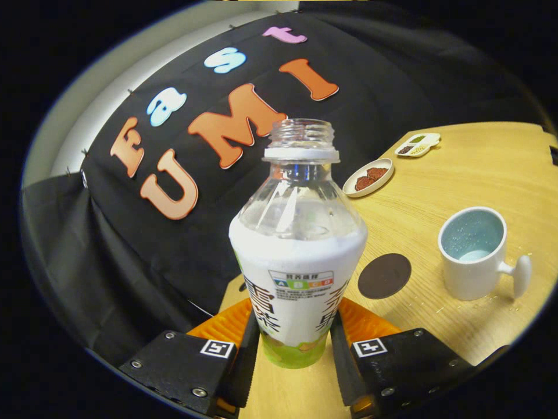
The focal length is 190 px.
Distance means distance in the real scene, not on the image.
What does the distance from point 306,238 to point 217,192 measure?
0.714m

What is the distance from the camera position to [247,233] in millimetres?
74

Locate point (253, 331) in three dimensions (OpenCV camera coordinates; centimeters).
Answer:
(-1.8, 8.5, 9.4)

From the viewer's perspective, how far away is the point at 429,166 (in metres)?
0.403

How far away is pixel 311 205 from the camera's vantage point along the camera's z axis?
2.94 inches

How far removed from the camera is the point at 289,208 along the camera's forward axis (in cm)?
7.5

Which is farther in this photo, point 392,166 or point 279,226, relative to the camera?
point 392,166

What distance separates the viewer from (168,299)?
2.291 feet

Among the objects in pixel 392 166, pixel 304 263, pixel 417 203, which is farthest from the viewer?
pixel 392 166

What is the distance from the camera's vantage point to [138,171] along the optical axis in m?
0.707

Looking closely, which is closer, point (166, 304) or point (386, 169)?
point (386, 169)

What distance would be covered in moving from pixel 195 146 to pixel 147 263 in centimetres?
69.0

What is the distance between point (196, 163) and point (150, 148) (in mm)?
282

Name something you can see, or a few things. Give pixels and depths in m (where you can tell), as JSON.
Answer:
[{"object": "small oval dish", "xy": [368, 176], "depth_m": 0.597}, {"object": "small divided tray", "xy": [417, 145], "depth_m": 0.525}, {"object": "white cup", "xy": [474, 252]}, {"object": "clear plastic bottle", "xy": [297, 245]}, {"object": "wooden table", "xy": [460, 174]}, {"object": "round dark brown coaster", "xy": [384, 276], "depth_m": 0.259}]

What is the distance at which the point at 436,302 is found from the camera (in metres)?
0.149

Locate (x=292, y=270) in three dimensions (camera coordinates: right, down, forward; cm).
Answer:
(0.5, 2.6, 6.6)

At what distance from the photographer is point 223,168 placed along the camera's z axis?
708 mm

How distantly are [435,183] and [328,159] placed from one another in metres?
0.437
